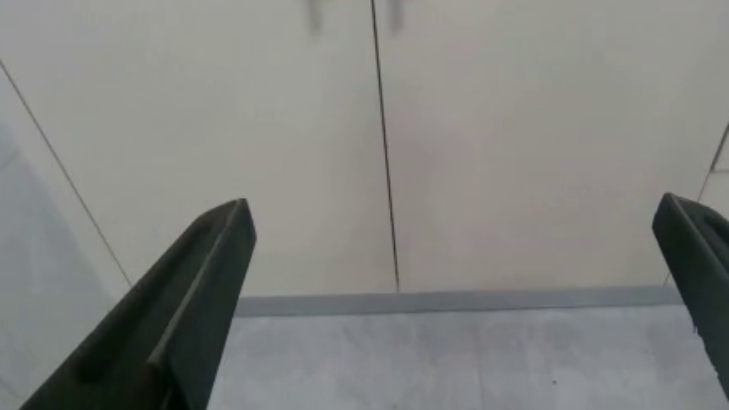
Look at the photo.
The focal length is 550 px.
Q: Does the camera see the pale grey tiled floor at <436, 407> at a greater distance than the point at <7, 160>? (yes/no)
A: Yes.
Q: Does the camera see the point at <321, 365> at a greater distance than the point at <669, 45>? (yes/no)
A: Yes.
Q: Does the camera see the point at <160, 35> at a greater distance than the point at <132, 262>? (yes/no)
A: No.
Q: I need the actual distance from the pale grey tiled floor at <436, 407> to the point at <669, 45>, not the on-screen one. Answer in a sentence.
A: The Euclidean distance from the pale grey tiled floor at <436, 407> to the point at <669, 45> measures 56.0 centimetres.
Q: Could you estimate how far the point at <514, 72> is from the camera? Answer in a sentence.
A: The image puts the point at <514, 72> at a depth of 58.2 centimetres.
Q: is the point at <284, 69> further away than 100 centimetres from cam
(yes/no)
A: No.
